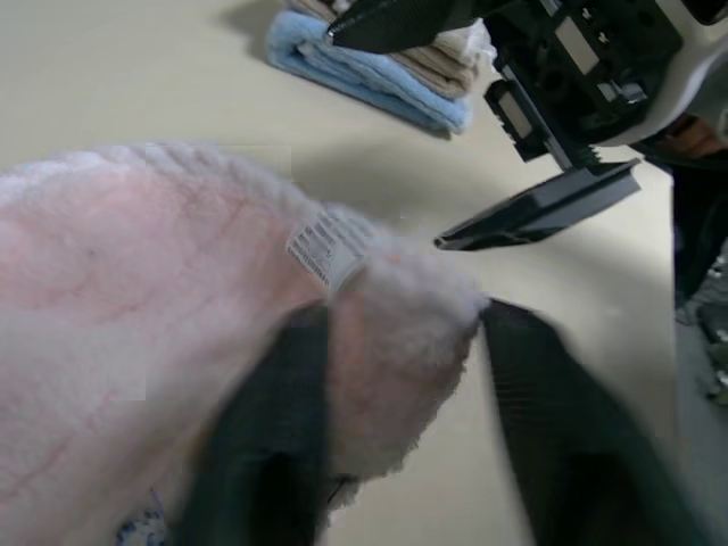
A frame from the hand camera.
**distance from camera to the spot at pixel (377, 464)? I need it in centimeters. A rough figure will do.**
10 centimeters.

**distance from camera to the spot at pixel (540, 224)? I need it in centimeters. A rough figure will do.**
14 centimeters.

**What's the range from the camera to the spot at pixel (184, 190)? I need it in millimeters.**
121 millimeters.

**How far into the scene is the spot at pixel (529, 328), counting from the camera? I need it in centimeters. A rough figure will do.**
8 centimeters.

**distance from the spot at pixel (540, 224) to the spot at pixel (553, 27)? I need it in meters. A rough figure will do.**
0.07 meters.

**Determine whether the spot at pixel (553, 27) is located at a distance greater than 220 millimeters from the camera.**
No.

